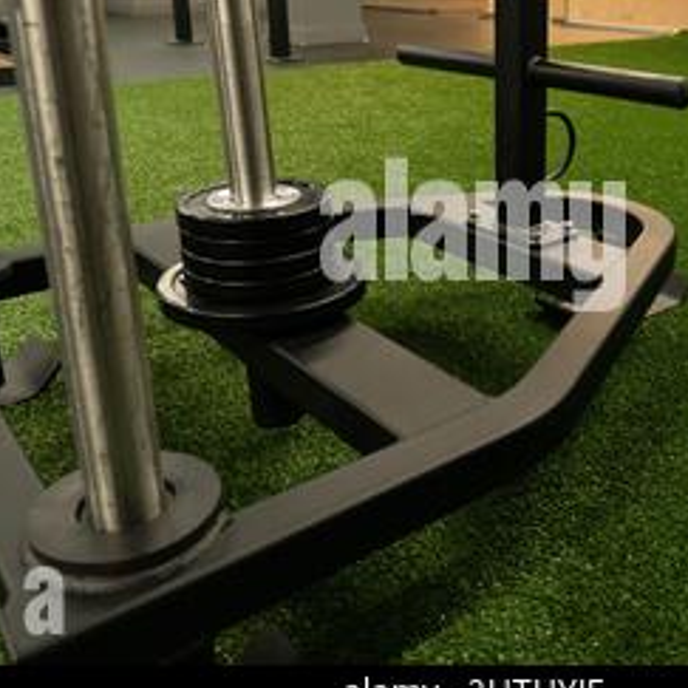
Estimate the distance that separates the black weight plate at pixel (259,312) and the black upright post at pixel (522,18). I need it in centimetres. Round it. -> 65
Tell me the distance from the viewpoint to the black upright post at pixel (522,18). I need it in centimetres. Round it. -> 171
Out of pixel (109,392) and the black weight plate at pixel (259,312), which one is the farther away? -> black weight plate at pixel (259,312)
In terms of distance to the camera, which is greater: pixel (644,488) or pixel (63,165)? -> pixel (644,488)
